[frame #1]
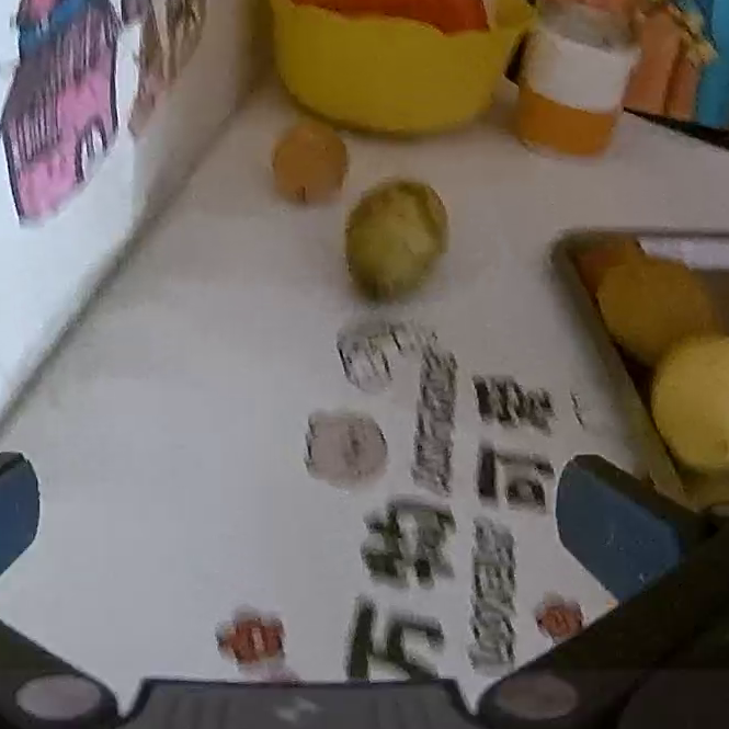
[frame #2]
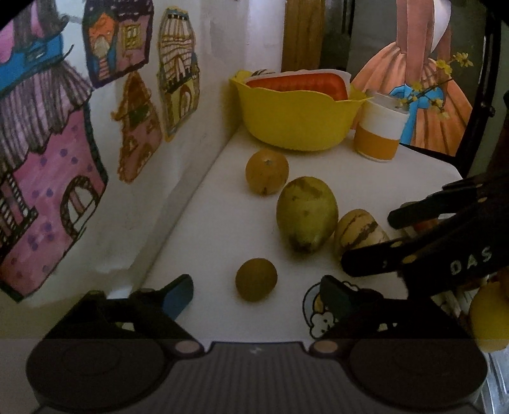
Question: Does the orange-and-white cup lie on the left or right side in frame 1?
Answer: right

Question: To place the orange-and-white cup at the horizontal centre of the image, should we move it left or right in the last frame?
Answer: left

